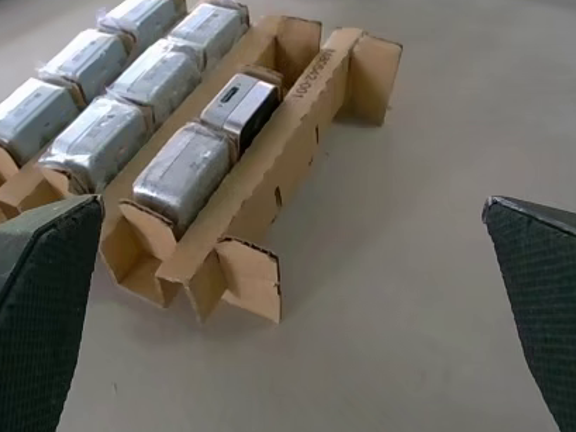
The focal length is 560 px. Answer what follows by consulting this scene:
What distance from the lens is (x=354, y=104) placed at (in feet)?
0.999

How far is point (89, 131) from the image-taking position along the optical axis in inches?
9.23

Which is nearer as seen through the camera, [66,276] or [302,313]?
[66,276]

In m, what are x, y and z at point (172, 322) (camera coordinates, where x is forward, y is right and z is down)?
(0.232, -0.048, 0.044)

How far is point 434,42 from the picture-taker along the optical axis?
34.8 centimetres

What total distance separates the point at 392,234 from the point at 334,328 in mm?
55

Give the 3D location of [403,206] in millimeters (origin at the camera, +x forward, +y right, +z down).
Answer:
(269, 54, -5)

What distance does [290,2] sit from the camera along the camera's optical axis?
0.381 metres

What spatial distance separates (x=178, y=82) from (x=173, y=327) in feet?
0.377

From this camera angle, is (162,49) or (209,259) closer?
(209,259)

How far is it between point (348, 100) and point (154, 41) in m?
0.112

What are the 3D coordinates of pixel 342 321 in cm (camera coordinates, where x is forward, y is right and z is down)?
(23.1, 2.2, 4.2)

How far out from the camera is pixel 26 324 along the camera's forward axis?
6.8 cm

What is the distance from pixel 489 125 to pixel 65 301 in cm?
26.7

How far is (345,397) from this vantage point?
0.211 meters

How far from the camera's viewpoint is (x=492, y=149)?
0.951ft

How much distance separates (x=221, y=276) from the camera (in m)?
0.222

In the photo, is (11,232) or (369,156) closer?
(11,232)

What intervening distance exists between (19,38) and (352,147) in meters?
0.240

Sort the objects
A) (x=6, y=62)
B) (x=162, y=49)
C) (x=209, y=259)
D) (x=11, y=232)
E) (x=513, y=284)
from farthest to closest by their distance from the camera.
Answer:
(x=6, y=62)
(x=162, y=49)
(x=209, y=259)
(x=513, y=284)
(x=11, y=232)

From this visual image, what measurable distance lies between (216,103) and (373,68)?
0.088 m

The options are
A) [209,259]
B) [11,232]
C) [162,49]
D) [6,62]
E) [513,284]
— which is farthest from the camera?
[6,62]

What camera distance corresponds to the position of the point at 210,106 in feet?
0.809
